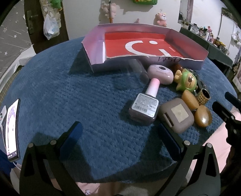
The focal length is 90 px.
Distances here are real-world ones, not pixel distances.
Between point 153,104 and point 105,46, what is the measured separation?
243 mm

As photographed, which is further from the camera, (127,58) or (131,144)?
(127,58)

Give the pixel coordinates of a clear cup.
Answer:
(135, 72)

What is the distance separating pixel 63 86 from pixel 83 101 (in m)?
0.07

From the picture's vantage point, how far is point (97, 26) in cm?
26.0

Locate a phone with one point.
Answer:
[13,130]

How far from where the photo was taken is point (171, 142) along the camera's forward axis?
0.07 m

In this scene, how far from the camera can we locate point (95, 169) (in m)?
0.08

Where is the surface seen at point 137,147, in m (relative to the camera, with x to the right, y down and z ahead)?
(0.021, 0.061, 0.097)

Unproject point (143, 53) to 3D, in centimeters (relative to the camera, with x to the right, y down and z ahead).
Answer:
(6.6, -11.7, 23.1)

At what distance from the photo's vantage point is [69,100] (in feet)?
0.46

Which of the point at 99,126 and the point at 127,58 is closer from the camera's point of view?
the point at 99,126

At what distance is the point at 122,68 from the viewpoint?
0.17 metres

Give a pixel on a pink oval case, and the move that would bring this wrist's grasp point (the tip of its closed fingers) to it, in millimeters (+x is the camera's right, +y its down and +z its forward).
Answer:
(160, 73), offset (69, -72, 12)

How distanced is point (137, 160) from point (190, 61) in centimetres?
22.8

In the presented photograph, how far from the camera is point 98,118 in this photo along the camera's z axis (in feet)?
0.40

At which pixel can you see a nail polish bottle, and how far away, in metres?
[144, 104], 0.112 metres

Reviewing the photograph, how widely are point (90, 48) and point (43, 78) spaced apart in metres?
0.15

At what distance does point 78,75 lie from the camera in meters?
0.18

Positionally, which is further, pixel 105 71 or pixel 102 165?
pixel 105 71

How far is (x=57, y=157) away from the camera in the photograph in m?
0.05

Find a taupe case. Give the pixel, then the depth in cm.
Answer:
(176,114), 10.2 cm
